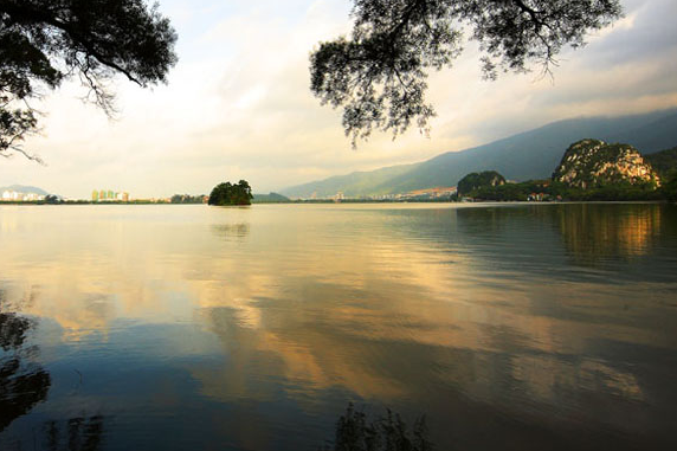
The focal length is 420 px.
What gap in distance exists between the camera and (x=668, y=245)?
90.9 feet

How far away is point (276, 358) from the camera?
8.41 m

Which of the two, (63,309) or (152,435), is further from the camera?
(63,309)

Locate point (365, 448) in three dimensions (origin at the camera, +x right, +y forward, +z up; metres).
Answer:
(0.32, 5.09, -2.65)

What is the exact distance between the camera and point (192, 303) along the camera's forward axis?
1339 cm

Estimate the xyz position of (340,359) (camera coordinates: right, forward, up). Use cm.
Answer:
(5, 830, -260)

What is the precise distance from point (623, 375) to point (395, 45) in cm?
861

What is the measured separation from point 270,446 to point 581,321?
899 cm

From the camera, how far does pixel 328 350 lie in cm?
881

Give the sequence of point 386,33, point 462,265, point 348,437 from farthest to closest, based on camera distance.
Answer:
point 462,265 → point 386,33 → point 348,437

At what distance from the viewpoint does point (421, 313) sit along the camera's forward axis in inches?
474

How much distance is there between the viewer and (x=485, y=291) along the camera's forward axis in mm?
14642

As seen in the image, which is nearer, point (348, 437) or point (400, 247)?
point (348, 437)

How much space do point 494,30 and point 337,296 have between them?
30.1 feet

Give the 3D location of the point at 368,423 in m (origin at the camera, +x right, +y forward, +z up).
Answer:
(0.41, 5.71, -2.64)

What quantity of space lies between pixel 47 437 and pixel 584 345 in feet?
31.1

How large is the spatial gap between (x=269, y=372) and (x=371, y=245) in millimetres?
24693

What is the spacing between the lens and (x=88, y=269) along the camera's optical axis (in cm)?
2041

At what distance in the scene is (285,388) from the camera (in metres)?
6.91

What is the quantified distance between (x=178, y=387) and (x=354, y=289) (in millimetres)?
9212

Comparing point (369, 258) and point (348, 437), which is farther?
point (369, 258)

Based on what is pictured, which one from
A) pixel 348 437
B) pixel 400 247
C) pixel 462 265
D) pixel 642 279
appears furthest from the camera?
pixel 400 247

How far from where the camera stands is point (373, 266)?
69.5 feet
